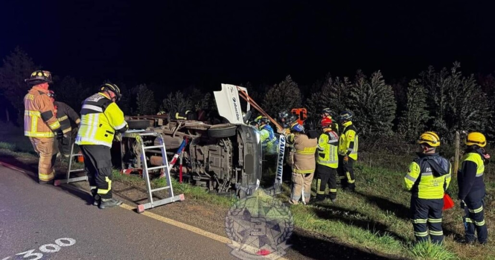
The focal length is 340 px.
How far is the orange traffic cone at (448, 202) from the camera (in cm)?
402.0
